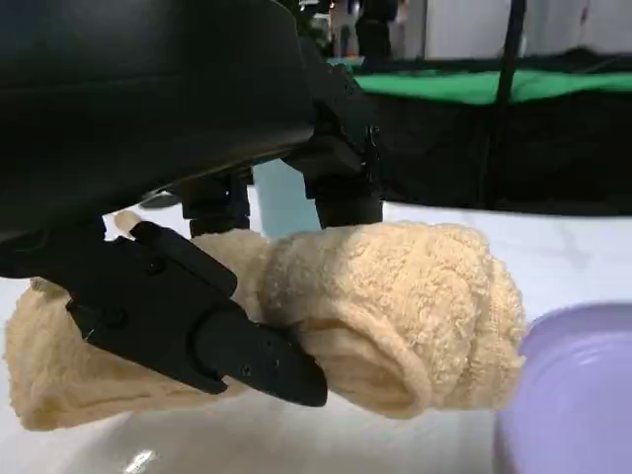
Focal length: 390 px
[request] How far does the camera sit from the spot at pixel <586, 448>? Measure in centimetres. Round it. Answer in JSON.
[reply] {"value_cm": 17}
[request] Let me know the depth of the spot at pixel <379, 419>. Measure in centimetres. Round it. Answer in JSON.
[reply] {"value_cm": 19}
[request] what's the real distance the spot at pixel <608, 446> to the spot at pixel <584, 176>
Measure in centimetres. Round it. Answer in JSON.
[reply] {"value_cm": 69}
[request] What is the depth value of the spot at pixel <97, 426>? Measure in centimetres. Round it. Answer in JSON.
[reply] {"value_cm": 20}
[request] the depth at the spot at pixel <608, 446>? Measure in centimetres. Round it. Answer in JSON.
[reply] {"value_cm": 17}
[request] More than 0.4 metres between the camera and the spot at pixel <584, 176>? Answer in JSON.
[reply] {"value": true}
